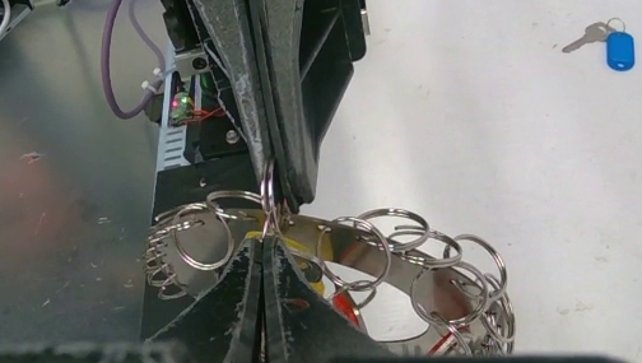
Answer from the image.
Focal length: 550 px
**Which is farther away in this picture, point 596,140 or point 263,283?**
point 596,140

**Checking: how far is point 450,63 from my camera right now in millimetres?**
552

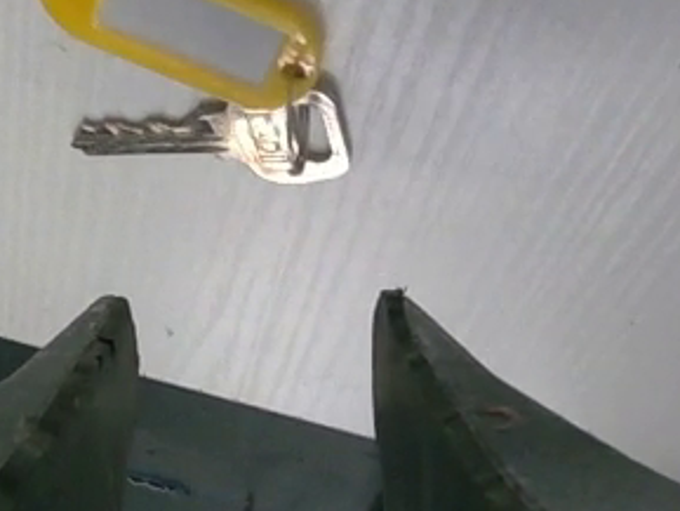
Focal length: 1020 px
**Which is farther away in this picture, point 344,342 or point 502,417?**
point 344,342

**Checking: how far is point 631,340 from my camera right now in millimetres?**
212

